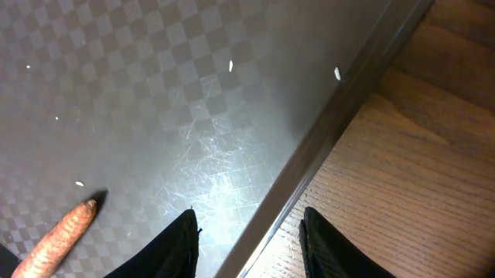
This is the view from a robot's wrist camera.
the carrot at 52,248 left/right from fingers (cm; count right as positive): -16
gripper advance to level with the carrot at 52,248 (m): 0.07
